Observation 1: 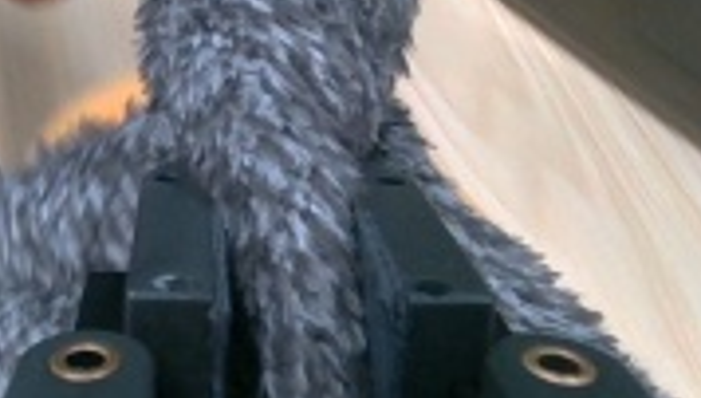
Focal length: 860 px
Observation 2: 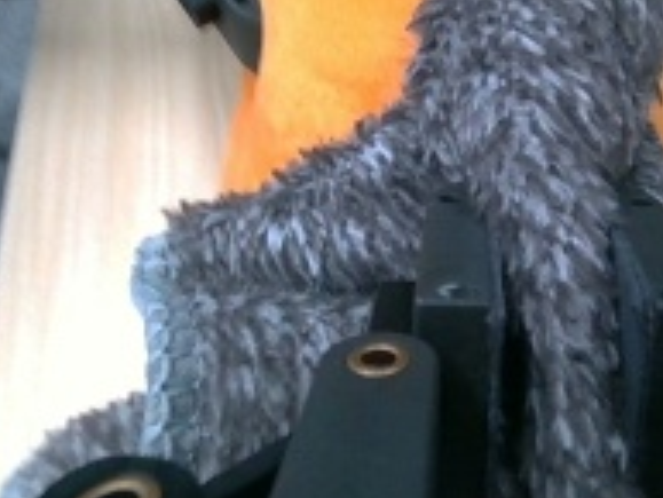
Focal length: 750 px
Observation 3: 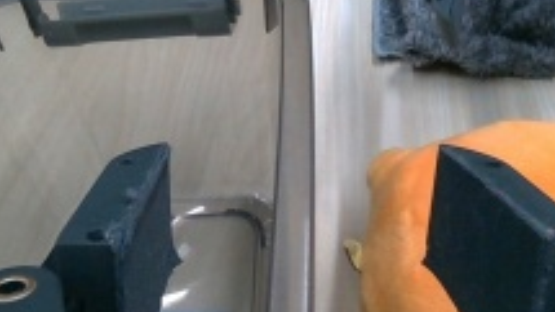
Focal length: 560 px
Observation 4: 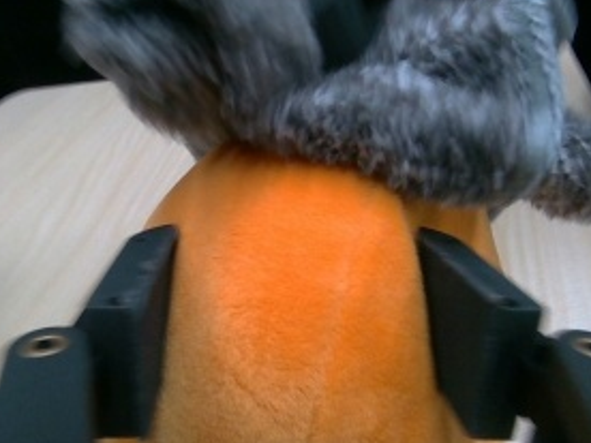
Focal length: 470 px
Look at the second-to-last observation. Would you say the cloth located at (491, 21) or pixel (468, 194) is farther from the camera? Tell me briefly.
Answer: The cloth located at (491, 21) is further away.
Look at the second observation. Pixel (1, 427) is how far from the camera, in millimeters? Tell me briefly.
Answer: It's roughly 236 millimetres from the lens.
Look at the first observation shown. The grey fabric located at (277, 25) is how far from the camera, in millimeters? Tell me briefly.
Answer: The depth is 105 millimetres.
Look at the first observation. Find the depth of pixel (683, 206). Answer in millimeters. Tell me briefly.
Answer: I'd say 290 millimetres.
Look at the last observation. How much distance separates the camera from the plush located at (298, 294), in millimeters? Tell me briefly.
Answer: 74 millimetres or so.
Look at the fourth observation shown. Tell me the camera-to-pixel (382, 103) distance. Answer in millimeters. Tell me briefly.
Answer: Roughly 98 millimetres from the viewpoint.
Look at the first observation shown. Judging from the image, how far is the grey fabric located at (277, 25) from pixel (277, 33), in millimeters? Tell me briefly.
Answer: About 2 millimetres, straight-line.
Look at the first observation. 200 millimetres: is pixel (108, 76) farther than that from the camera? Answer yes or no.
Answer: Yes
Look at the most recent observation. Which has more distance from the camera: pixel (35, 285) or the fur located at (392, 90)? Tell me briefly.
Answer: The more distant is pixel (35, 285).
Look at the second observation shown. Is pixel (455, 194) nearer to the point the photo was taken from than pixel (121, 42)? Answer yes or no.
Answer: Yes
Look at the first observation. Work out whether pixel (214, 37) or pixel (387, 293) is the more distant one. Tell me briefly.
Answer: That's pixel (214, 37).
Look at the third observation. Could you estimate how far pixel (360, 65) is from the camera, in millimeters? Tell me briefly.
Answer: Depth: 392 millimetres.
